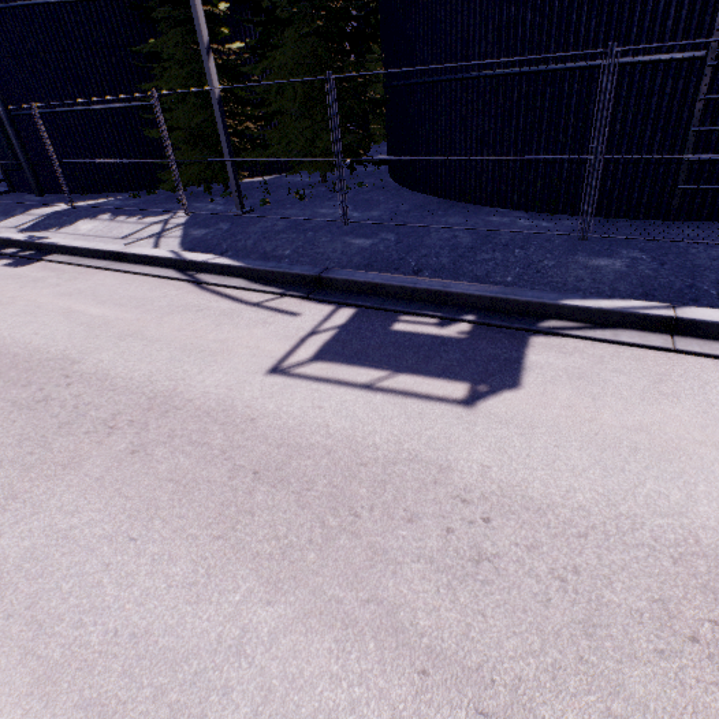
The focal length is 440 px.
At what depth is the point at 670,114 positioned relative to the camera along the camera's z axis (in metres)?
7.65

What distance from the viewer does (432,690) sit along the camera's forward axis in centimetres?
242

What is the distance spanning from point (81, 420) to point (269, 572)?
2.99 metres

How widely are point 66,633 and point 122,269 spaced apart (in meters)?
7.57

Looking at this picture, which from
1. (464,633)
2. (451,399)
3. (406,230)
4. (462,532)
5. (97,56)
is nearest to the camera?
(464,633)

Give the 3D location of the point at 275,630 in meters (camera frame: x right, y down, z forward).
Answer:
(-0.49, 1.62, 2.79)

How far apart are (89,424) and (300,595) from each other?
3122mm

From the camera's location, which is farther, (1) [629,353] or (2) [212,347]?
(2) [212,347]

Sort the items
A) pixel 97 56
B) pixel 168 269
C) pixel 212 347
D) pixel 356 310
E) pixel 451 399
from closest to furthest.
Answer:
1. pixel 451 399
2. pixel 212 347
3. pixel 356 310
4. pixel 168 269
5. pixel 97 56

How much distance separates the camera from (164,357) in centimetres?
583

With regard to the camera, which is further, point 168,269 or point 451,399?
point 168,269

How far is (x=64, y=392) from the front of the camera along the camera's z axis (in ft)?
17.5

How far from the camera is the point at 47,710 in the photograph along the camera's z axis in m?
2.60

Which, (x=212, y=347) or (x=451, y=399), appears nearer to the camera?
(x=451, y=399)

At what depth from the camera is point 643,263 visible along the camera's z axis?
6834 mm

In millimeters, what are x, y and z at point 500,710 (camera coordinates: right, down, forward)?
(732, 1776, 2310)

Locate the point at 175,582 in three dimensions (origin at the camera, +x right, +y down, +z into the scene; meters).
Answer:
(-1.22, 1.48, 3.13)

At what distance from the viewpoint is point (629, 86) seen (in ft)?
25.4

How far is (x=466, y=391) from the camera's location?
4.57 m

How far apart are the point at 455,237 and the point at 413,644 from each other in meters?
7.66

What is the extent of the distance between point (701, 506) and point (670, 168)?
785cm

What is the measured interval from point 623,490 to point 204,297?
6.57 meters

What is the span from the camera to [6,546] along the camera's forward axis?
356 centimetres
